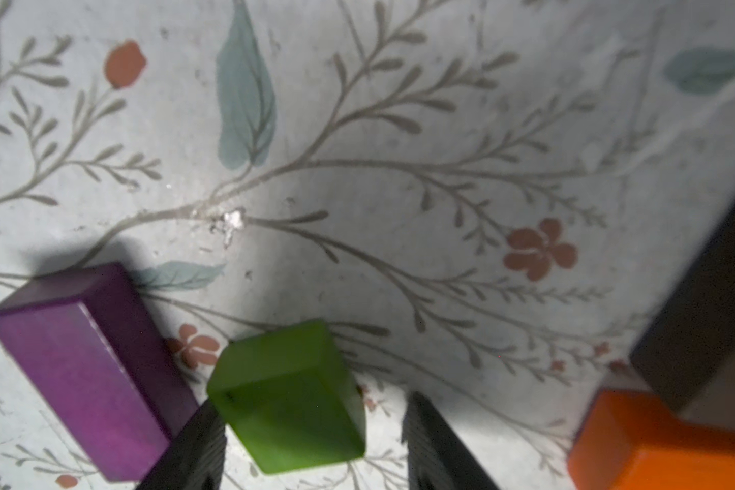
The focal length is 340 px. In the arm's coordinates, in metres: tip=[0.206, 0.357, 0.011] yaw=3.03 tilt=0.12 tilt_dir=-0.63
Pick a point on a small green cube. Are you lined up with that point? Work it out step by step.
Small green cube: at (288, 395)
Going straight down, the gripper lands at: (322, 416)
Error right in the picture ~ -0.007 m
Error up in the picture ~ 0.018 m
Picture right, in the arm's axes = (cos(yaw), sin(yaw)) = (cos(3.03), sin(3.03)) = (-0.994, 0.111)
Picture up, in the arm's axes = (-sin(yaw), cos(yaw)) = (-0.111, -0.994)
Move = error right * picture right + error up * picture up = -0.007 * (-0.994, 0.111) + 0.018 * (-0.111, -0.994) = (0.005, -0.019) m
New position = tip + move = (0.206, 0.357) + (0.005, -0.019) = (0.211, 0.338) m
Length of the move = sqrt(0.005**2 + (-0.019)**2) = 0.01965 m
Lined up (within 0.02 m)? 0.01965 < 0.02, so yes
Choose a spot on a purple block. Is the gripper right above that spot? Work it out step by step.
Purple block: at (86, 371)
Going straight down, the gripper lands at: (322, 416)
Error right in the picture ~ -0.055 m
Error up in the picture ~ 0.022 m
Picture right, in the arm's axes = (cos(yaw), sin(yaw)) = (cos(3.03), sin(3.03)) = (-0.994, 0.111)
Picture up, in the arm's axes = (-sin(yaw), cos(yaw)) = (-0.111, -0.994)
Move = error right * picture right + error up * picture up = -0.055 * (-0.994, 0.111) + 0.022 * (-0.111, -0.994) = (0.052, -0.028) m
New position = tip + move = (0.206, 0.357) + (0.052, -0.028) = (0.258, 0.329) m
Length of the move = sqrt(0.052**2 + (-0.028)**2) = 0.059 m
Lined up (within 0.02 m)? 0.059 >= 0.02, so no
